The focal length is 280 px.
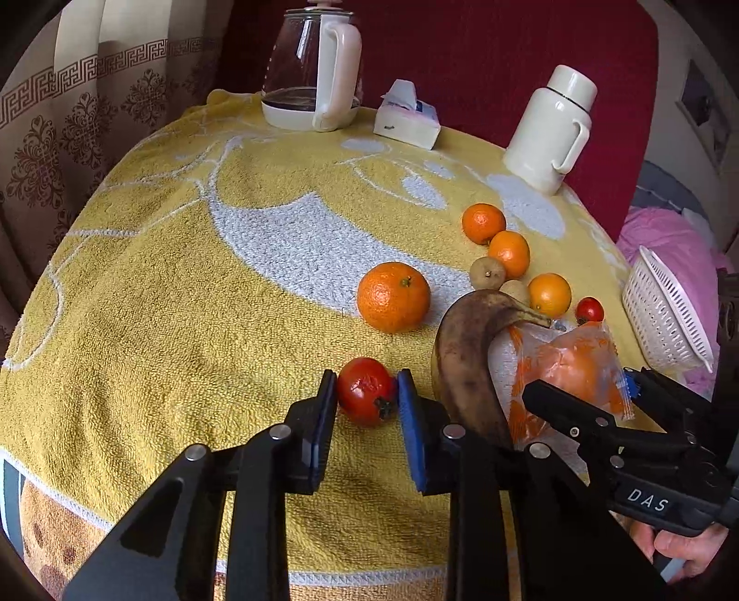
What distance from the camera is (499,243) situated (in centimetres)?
20.3

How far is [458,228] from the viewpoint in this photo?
0.809 feet

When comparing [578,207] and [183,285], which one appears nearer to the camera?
[183,285]

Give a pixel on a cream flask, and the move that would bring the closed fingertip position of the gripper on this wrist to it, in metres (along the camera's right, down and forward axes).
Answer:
(550, 130), offset (0.302, -0.322, 0.197)

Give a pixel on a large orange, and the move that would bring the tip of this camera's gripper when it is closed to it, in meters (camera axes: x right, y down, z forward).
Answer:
[394,297], offset (0.014, -0.038, 0.010)

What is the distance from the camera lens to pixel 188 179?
209 mm

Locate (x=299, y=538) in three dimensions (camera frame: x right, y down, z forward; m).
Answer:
(-0.027, 0.095, 0.084)

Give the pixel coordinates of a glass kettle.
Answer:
(312,74)

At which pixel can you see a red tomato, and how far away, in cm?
(367, 391), 10.9 cm

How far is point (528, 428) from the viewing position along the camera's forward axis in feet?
0.412

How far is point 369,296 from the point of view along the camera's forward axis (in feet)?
0.473

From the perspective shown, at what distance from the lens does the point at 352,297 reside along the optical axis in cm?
17.2

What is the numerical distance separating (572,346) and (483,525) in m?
0.125

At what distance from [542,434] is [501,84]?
102.8 cm

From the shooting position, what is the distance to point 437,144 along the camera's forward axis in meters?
0.397

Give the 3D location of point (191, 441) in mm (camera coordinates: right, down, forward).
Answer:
(-76, 59, 95)

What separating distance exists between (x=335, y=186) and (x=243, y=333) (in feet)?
0.556

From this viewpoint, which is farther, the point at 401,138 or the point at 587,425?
the point at 401,138

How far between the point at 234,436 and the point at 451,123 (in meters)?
0.982

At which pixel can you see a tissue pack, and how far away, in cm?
(407, 118), 33.6 cm

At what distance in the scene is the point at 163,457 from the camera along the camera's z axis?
87 mm

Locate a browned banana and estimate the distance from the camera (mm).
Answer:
(467, 352), 133 mm

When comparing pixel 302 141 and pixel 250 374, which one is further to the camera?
pixel 302 141
